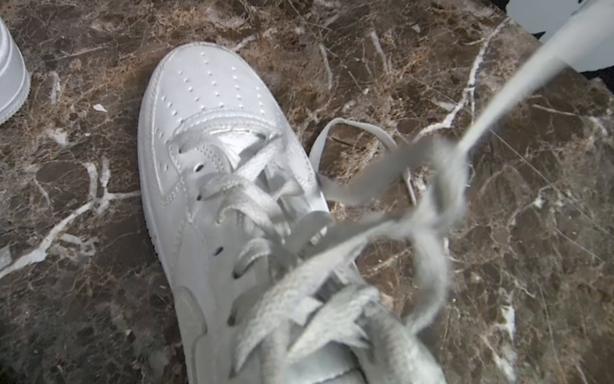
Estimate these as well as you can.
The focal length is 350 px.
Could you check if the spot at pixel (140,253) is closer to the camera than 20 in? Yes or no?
yes
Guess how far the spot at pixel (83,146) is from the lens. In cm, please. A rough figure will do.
Somewhere near 19 cm.
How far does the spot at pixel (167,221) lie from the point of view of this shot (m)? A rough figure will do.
Looks like 0.13 m.
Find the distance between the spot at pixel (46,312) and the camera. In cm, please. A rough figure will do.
The depth is 15 cm.
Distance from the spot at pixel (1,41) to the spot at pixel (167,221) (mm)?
About 133 mm, straight-line.
